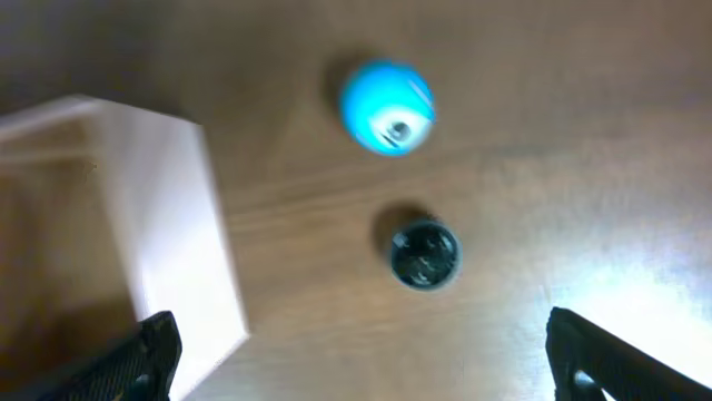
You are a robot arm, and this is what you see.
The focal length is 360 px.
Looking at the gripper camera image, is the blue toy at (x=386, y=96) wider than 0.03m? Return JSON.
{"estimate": true}
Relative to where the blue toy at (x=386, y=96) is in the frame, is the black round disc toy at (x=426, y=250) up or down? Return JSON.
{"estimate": "down"}
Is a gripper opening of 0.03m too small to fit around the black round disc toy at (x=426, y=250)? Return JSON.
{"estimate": true}
